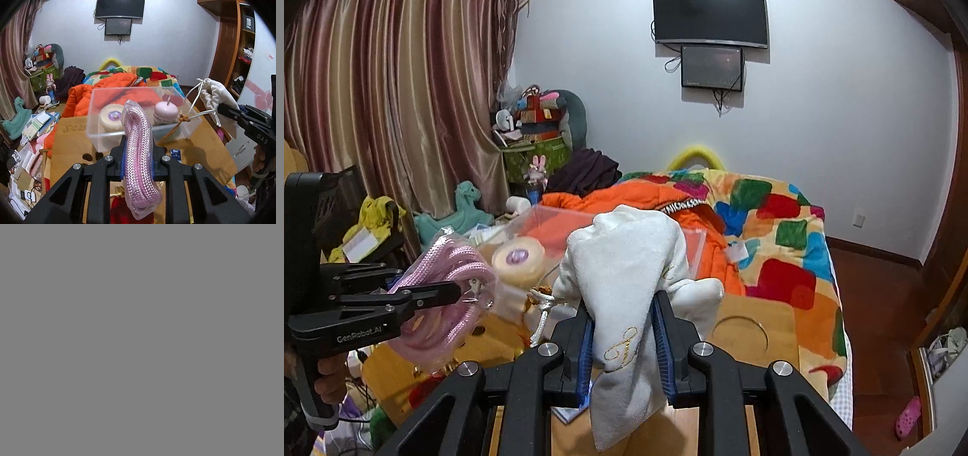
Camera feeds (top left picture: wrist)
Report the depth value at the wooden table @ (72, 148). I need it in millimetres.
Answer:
210 mm
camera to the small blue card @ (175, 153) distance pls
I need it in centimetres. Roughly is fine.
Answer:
23 cm
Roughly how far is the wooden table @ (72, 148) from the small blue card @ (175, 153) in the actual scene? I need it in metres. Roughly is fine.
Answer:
0.25 m
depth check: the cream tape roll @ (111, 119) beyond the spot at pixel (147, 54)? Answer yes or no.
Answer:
no
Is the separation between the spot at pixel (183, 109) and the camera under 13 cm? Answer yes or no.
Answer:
no
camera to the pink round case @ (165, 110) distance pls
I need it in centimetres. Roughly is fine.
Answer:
24 cm
